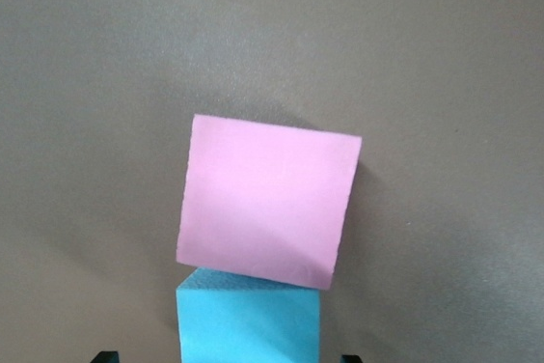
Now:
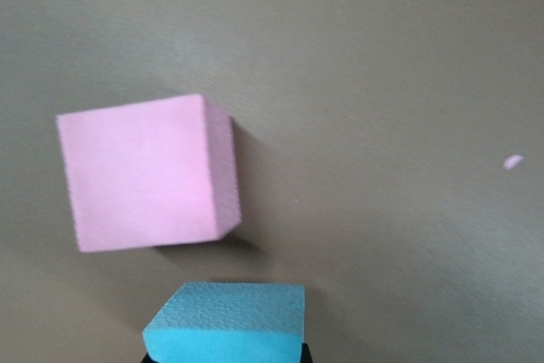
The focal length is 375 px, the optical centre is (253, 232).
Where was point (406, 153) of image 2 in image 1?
[539, 186]
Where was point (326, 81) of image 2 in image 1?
[462, 99]
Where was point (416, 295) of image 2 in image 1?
[524, 337]
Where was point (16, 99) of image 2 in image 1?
[116, 84]
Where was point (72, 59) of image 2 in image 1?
[183, 47]
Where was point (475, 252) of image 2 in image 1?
out of view
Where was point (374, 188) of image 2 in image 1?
[497, 220]
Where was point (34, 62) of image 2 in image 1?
[140, 46]
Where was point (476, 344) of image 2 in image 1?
out of view
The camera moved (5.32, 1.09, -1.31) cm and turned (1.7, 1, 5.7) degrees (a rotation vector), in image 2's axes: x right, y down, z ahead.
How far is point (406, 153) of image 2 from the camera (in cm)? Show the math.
In image 1: (539, 186)
Lens distortion: small
With the camera's turn undone = (539, 186) rotated by (-1.7, -1, -5.7) degrees = (522, 170)
Disparity in x = 522 − 406 = 116 px
Pixels from centre = 522 − 253 = 269 px
Depth = (focal length × move right − pixels from centre × move ahead) / disparity = (375 × 5.32 − 269 × (-1.31)) / 116 = (1995 − (-352.39)) / 116 = 2347.39 / 116 = 20.2 cm
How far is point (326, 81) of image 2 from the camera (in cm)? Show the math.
In image 1: (462, 99)
Lens distortion: small
With the camera's turn undone = (462, 99) rotated by (-1.7, -1, -5.7) degrees = (438, 93)
Disparity in x = 438 − 326 = 112 px
Pixels from centre = 438 − 253 = 185 px
Depth = (focal length × move right − pixels from centre × move ahead) / disparity = (375 × 5.32 − 185 × (-1.31)) / 112 = (1995 − (-242.35)) / 112 = 2237.35 / 112 = 20.0 cm
